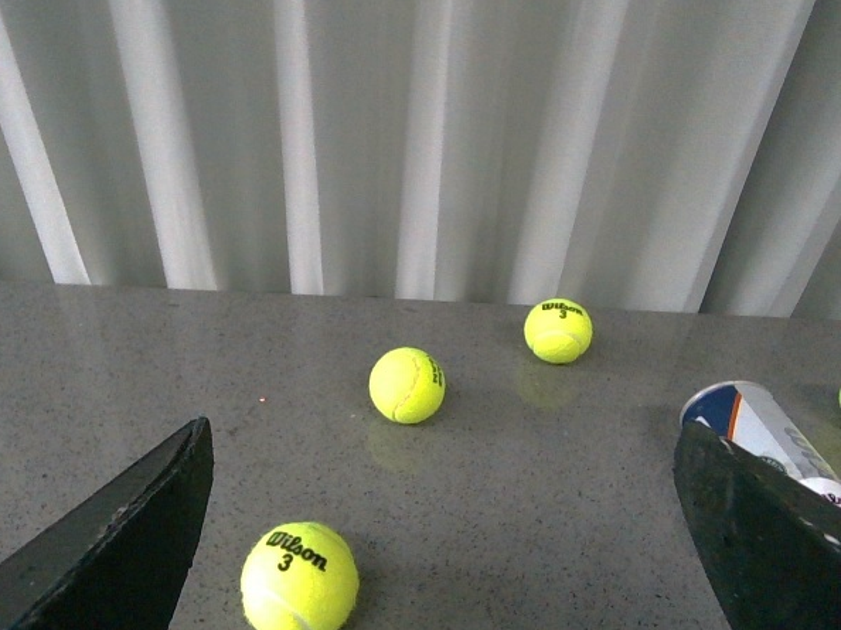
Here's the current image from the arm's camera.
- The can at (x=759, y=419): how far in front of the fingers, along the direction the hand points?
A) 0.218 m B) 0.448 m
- A)
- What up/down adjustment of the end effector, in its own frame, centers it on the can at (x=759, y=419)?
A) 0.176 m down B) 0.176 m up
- A)
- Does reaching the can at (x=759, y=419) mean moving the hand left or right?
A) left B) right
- B)
